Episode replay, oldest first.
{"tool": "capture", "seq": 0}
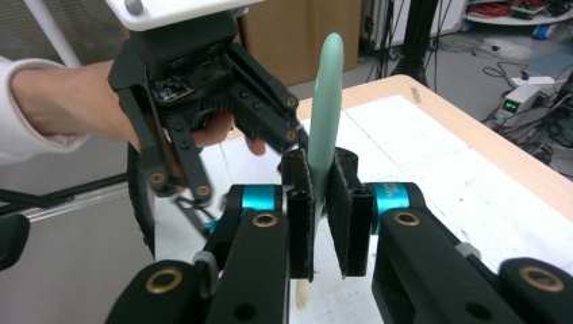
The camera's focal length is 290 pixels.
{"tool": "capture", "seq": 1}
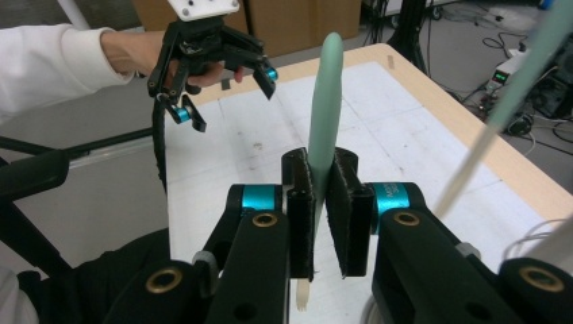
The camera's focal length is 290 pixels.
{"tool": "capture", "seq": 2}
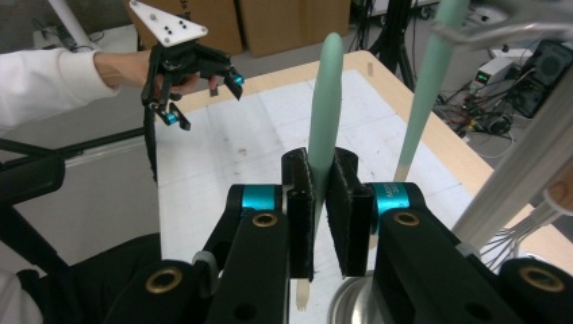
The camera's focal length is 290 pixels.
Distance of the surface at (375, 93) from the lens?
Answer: about 67.2 centimetres
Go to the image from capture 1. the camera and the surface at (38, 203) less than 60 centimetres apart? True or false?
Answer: false
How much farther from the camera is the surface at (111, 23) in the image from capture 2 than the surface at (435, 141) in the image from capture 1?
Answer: 188.0 centimetres
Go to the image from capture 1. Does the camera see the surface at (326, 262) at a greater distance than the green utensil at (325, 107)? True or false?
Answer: true
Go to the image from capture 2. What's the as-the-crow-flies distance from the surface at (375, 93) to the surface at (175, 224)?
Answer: about 50.2 centimetres
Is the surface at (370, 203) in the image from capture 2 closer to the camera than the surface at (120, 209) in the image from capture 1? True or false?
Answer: true
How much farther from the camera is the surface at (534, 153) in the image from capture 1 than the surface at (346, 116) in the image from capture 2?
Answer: 64.5 centimetres
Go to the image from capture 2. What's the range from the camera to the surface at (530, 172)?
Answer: about 12.1 centimetres
